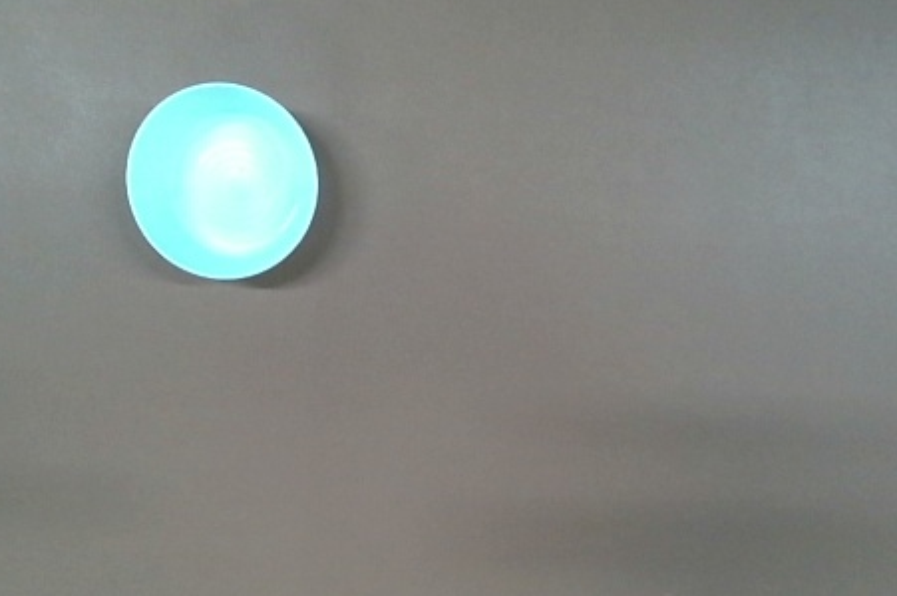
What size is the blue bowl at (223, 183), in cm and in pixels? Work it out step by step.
Physical size ~ 12.1 cm
Opposite edges: (131, 142), (312, 220)
Apparent size = sqrt((312 - 131)**2 + (220 - 142)**2) = 197 px
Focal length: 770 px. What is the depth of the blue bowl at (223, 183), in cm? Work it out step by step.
Depth = focal length * physical size / apparent size = 770 * 12.1 / 197 = 47.3 cm
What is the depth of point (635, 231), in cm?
51.9
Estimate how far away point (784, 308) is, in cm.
52.8
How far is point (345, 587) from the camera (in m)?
0.57
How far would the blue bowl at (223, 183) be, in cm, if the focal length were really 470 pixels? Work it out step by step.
Depth = focal length * physical size / apparent size = 470 * 12.1 / 197 = 28.9 cm
